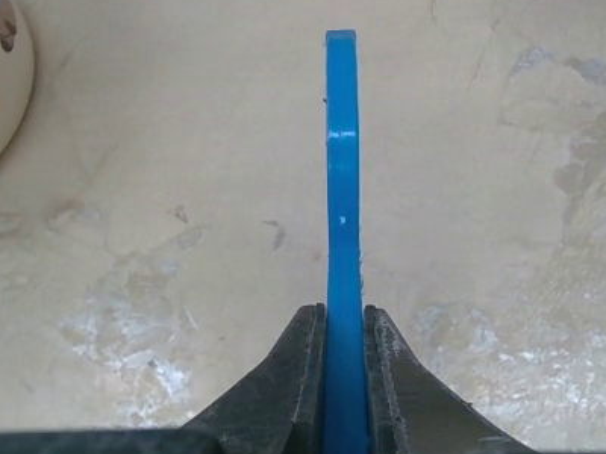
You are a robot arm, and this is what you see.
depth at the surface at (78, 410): 41.8 cm.
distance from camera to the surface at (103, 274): 44.4 cm.
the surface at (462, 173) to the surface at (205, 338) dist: 18.6 cm.
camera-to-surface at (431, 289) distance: 37.4 cm.
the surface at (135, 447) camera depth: 3.5 cm.
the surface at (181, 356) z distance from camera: 40.8 cm.
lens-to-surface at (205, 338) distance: 40.7 cm.
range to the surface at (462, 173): 39.0 cm.
